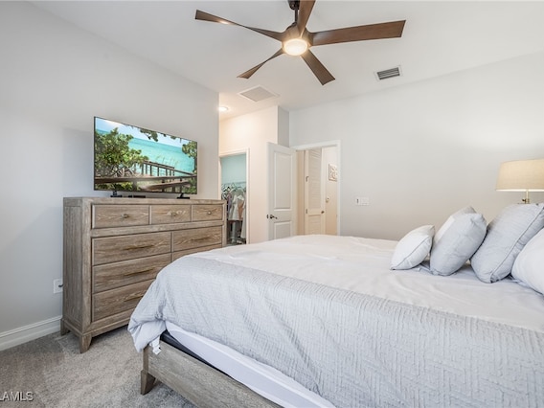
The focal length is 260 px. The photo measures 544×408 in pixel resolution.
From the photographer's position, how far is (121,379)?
153 centimetres

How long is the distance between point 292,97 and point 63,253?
3.24m

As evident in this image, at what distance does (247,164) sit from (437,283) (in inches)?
141

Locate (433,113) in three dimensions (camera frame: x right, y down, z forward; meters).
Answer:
(1.98, -1.11, 3.11)

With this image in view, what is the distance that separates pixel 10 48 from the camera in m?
1.94

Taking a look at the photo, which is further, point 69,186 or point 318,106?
point 318,106

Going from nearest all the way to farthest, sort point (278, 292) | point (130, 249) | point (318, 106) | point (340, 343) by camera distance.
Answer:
point (340, 343) → point (278, 292) → point (130, 249) → point (318, 106)

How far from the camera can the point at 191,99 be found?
128 inches

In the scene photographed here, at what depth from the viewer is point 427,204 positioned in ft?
10.3

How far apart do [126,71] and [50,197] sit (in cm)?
145

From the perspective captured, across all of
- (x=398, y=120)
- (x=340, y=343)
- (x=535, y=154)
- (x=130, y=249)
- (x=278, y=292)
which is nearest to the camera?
(x=340, y=343)

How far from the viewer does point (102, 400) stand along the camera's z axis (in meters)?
1.37

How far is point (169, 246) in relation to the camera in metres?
2.35

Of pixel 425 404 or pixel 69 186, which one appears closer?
pixel 425 404

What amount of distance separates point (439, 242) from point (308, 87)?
2867 mm

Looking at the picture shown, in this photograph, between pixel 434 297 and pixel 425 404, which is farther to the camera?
pixel 434 297

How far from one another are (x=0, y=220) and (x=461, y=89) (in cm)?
454

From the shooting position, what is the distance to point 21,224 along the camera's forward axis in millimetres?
1975

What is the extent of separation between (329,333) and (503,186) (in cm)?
232

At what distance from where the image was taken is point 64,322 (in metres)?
2.06

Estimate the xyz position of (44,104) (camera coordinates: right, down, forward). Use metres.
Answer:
(-1.85, -0.81, 2.09)

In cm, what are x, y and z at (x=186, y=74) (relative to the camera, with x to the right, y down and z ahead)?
(-103, -157, 310)

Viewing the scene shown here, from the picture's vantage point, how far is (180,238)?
244 cm
